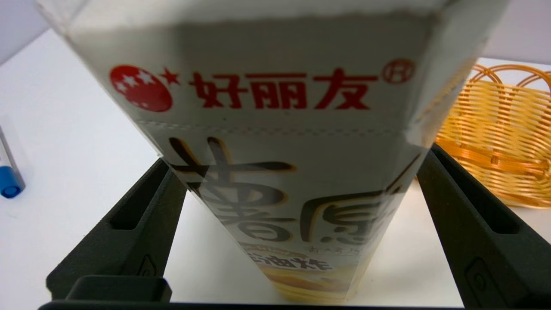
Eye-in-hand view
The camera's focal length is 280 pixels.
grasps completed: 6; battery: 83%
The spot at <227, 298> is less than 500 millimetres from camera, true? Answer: Yep.
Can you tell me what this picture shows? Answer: A white snack box with red Chinese lettering stands between the dark fingers of a gripper on a white surface, with a woven yellow basket to the right and part of a blue-tipped item at the left.
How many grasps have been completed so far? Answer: So far, 6 grasps have been completed.
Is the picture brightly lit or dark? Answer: Brightly lit
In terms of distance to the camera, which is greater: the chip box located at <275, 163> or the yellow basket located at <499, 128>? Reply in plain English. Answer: Between the chip box located at <275, 163> and the yellow basket located at <499, 128>, the object deeper in the scene is the yellow basket.
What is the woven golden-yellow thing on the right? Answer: A basket
